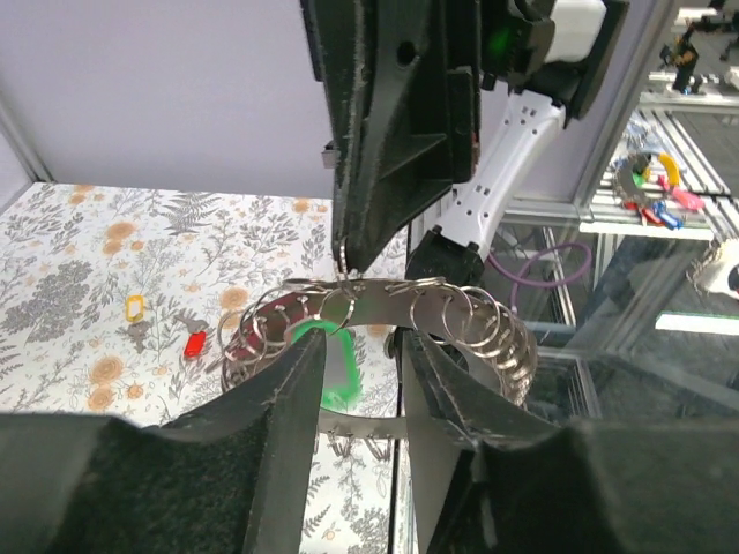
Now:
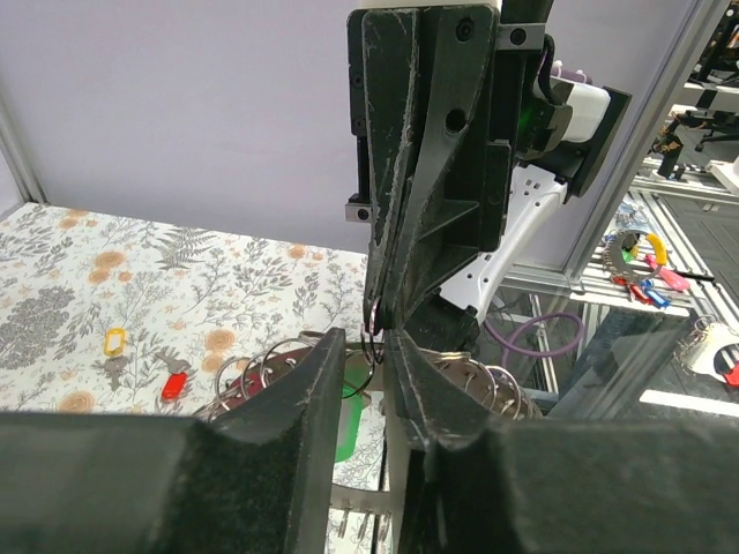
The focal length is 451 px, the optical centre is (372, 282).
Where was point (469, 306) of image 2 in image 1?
[470, 242]
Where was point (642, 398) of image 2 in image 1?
[659, 323]
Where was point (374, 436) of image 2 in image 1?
[389, 376]
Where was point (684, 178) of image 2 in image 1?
[701, 91]
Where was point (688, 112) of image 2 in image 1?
[704, 17]
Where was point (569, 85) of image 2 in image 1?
[552, 0]
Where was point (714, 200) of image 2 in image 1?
[732, 112]
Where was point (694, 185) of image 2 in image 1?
[712, 97]
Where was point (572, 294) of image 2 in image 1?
[581, 224]
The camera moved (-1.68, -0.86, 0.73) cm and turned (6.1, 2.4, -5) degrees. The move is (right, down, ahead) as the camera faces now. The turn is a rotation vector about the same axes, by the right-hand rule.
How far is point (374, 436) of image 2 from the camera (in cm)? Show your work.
In image 1: (389, 376)
Lens distortion: small
Corrected for the turn = (389, 376) rotated by (-6.1, -2.4, 5) degrees = (360, 428)
Shift in x = 360 - 374 = -14 px
Pixels from centre = 360 - 372 = -12 px
Depth = (focal length * move right - pixels from centre * move ahead) / shift = (451 * (-1.68) - (-12) * 0.73) / (-14) = (-757.68 - (-8.76)) / (-14) = -748.92 / (-14) = 53.5 cm
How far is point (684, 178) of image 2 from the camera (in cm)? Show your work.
In image 1: (701, 91)
Lens distortion: small
Corrected for the turn = (701, 91) rotated by (-6.1, -2.4, 5) degrees = (675, 176)
Shift in x = 675 - 684 = -9 px, too small to triangulate
Depth ~ 116.3 cm
